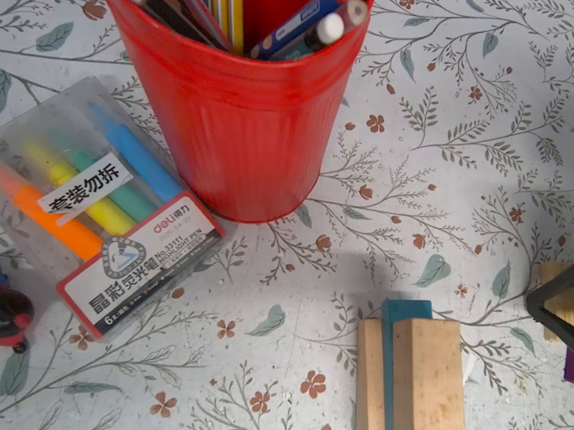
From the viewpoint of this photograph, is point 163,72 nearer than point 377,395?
Yes

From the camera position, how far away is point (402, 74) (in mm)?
324

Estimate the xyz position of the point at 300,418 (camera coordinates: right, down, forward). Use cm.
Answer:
(0.9, 12.6, 22.9)

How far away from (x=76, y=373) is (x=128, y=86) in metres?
0.19

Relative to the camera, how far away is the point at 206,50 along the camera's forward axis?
0.416ft

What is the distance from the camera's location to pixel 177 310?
9.75 inches

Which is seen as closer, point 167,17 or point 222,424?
point 167,17

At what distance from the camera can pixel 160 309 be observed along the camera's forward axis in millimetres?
247

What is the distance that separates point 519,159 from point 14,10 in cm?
41.4

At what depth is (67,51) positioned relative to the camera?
0.994ft

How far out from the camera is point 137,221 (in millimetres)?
249

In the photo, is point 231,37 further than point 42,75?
No

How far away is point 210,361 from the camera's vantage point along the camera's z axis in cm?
23.8

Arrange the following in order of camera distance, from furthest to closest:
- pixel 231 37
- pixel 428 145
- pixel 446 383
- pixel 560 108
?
pixel 560 108 → pixel 428 145 → pixel 231 37 → pixel 446 383

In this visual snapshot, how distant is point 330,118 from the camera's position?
18.9 centimetres

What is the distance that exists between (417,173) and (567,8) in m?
0.28

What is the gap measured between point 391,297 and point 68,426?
21.5 centimetres

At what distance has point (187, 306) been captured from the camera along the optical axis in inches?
9.79

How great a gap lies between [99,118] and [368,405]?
0.803ft

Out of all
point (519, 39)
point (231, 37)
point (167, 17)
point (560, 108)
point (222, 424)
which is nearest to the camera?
point (167, 17)

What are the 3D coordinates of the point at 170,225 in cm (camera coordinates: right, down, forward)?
(-7.3, 0.8, 24.7)

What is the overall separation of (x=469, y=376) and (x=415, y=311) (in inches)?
3.35

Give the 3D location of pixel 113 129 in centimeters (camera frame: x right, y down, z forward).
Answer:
(-11.1, -5.1, 26.6)
